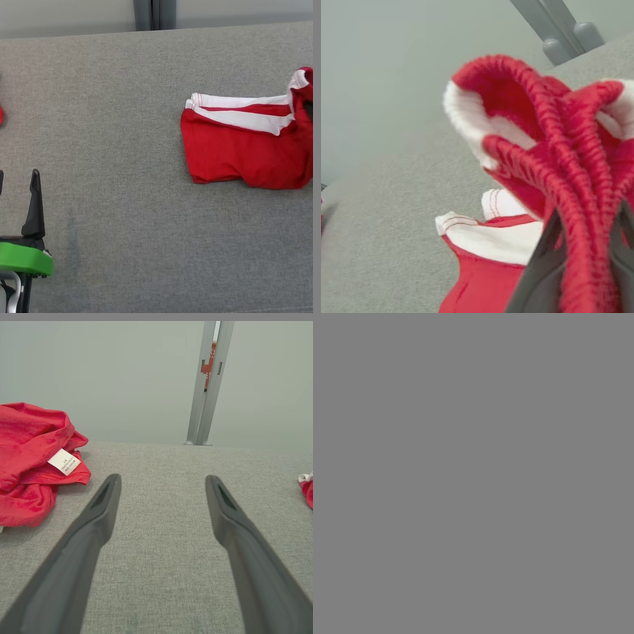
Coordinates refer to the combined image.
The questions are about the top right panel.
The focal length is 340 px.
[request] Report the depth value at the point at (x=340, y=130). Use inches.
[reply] 40.0 in
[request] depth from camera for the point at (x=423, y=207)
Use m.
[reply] 0.377 m
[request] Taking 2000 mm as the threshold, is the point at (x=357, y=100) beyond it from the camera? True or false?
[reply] false
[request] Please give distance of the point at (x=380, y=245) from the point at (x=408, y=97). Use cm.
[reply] 51.5 cm
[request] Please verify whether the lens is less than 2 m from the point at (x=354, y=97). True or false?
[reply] true
